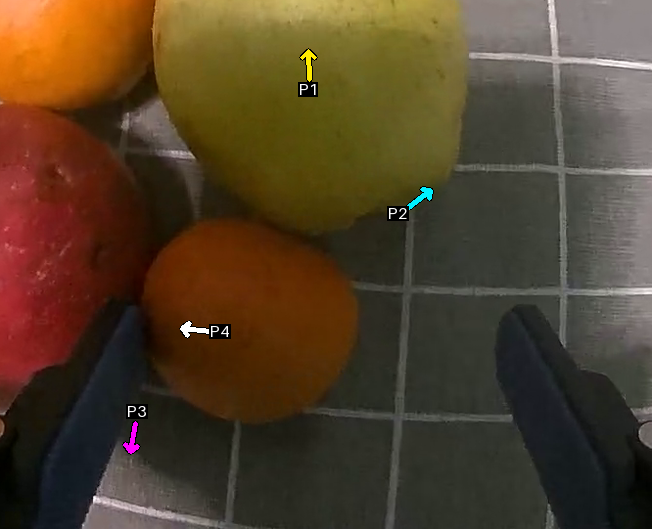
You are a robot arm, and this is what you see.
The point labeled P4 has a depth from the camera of 114 mm.
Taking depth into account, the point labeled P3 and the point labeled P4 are 55 mm apart.
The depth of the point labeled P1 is 101 mm.
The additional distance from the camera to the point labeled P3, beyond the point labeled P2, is 24 mm.
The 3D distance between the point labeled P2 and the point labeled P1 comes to 40 mm.
